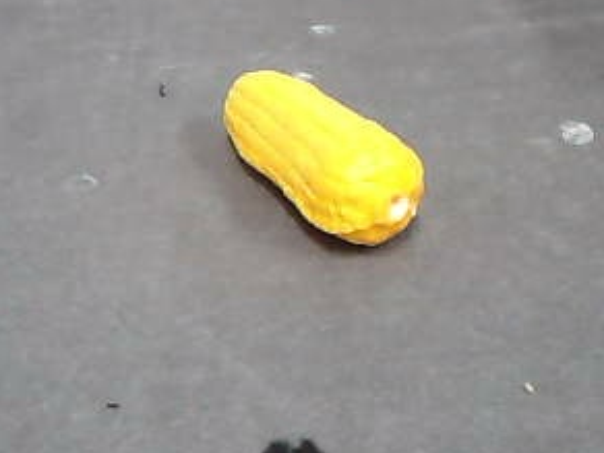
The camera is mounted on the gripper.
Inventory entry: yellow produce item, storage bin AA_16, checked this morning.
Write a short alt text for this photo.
Ridged yellow object on grey surface
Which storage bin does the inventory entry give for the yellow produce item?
The entry gives storage bin AA_16.
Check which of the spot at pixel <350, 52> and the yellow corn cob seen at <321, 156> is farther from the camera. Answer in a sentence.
The spot at pixel <350, 52>, it's more distant.
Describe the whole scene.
A long, rounded yellow object with lengthwise ridges and a pale spot at one end lies on a plain grey surface. The surface has a few pale marks and small dark specks. A bit of something black shows at the bottom edge.
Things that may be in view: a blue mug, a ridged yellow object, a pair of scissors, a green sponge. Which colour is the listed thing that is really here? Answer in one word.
Yellow
